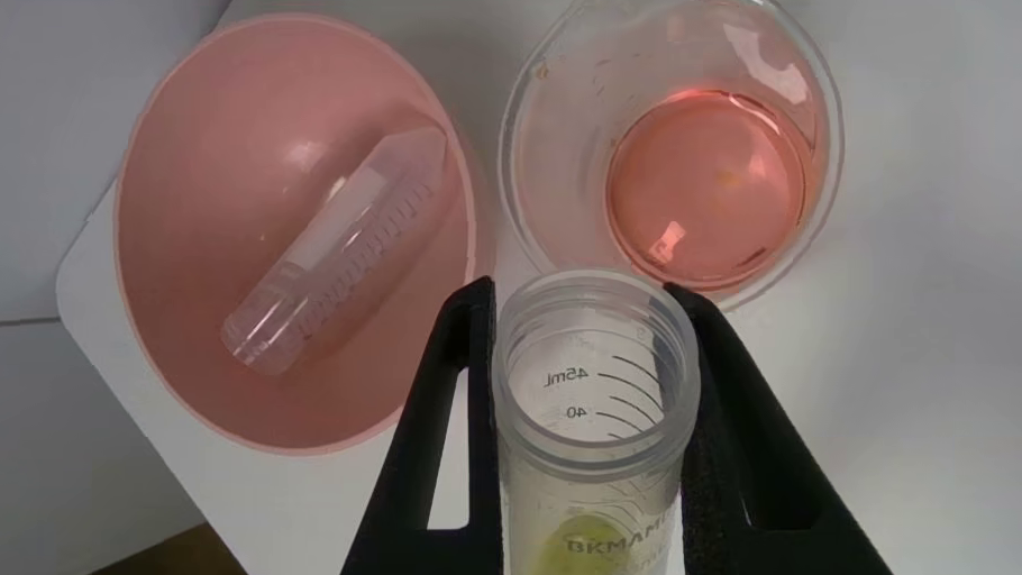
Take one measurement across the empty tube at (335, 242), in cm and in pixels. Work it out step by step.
True span ≈ 3.1 cm
Endpoints: (311, 221), (371, 273)
Span in pixels = √((371 − 311)² + (273 − 221)²) = 79 px
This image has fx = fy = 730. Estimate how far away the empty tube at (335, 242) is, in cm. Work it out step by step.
Distance = focal length × true span ÷ span in pixels = 730 × 3.1 ÷ 79 = 28.6 cm
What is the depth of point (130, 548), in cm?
80.7
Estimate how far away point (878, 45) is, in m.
0.244
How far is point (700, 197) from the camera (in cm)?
26.8
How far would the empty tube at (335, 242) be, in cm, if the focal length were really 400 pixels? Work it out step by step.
Distance = focal length × true span ÷ span in pixels = 400 × 3.1 ÷ 79 = 15.7 cm
